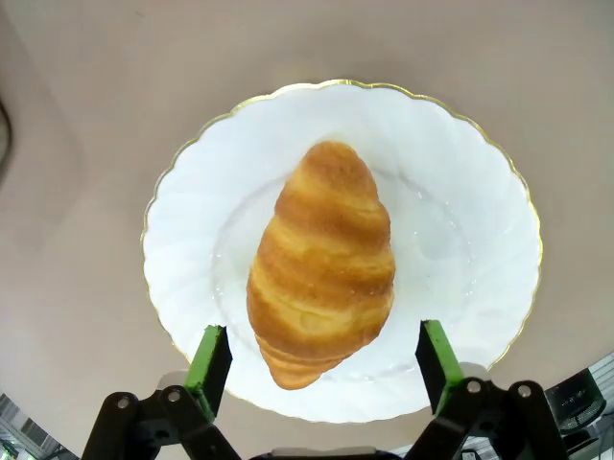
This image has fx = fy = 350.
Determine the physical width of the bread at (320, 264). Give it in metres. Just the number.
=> 0.065
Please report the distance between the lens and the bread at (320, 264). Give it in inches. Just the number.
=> 5.3
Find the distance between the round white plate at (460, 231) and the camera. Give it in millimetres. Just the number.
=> 158
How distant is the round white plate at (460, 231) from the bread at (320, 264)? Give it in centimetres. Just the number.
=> 7.5
